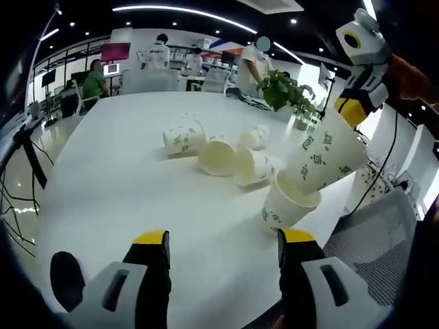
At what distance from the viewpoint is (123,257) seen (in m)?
0.126

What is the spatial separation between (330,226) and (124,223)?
38.7 cm

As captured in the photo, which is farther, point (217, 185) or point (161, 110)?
point (161, 110)

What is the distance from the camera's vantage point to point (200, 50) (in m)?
3.056

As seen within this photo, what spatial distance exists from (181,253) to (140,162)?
21.4cm

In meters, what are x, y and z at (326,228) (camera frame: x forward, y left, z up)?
(0.223, -0.213, -0.133)

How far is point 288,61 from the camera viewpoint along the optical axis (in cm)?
455.2

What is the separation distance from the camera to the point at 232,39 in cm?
394.4

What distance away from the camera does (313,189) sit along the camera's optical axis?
0.147 metres

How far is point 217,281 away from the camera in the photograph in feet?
0.447

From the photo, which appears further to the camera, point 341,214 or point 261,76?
point 261,76

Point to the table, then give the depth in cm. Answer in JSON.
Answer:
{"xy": [103, 198], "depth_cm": 18.3}

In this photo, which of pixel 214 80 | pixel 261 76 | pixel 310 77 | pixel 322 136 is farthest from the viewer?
pixel 310 77

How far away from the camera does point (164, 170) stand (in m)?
0.277

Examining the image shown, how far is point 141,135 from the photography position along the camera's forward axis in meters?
0.371

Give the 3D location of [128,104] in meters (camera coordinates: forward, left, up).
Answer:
(0.598, 0.498, 0.314)

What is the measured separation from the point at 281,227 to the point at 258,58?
172.9 cm

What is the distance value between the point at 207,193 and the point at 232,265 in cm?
13.2
